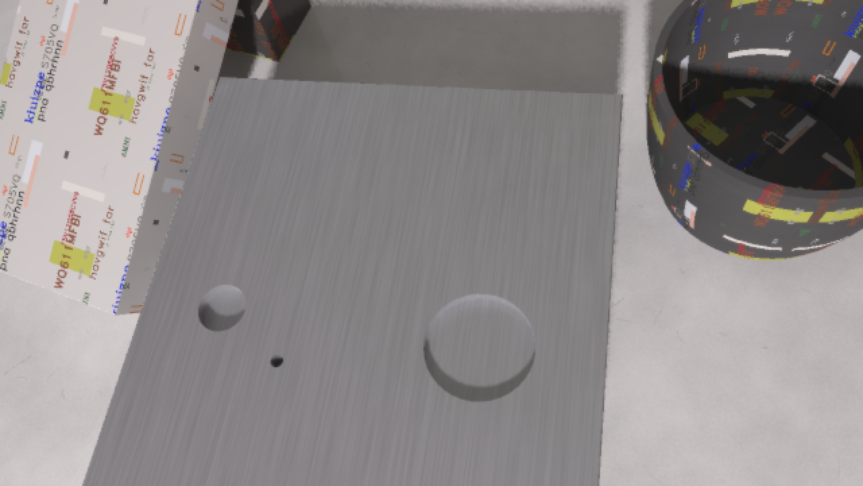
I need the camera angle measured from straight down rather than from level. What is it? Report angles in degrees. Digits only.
27
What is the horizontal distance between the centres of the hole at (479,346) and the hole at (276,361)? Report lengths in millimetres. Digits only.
69
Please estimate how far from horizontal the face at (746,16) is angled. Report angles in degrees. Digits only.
86
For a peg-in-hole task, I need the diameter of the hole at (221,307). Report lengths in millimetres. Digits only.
18
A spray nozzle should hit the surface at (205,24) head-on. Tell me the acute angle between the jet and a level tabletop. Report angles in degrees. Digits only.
0
